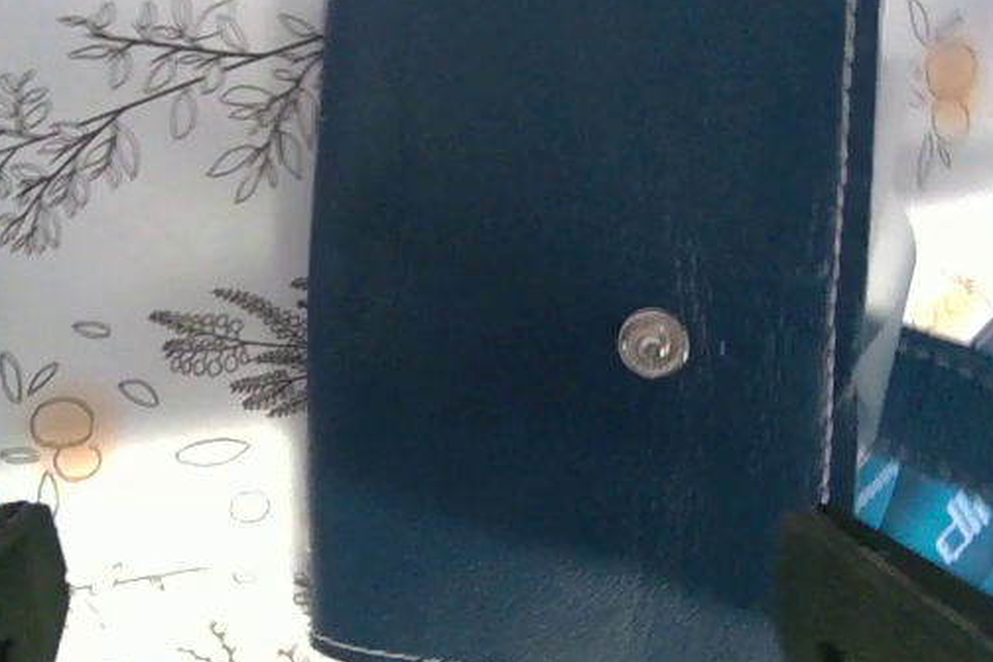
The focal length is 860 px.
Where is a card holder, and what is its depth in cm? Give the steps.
Location: (595, 160)
Opposite edges: (310, 299), (863, 327)
Size in pixels = sqrt((863 - 310)**2 + (327 - 299)**2) = 554 px
Real size ~ 7.4 cm
Distance = focal length * real size / size in pixels = 860 * 7.4 / 554 = 11.5 cm
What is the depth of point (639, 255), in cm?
11.1
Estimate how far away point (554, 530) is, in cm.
11.8
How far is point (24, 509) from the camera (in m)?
0.090
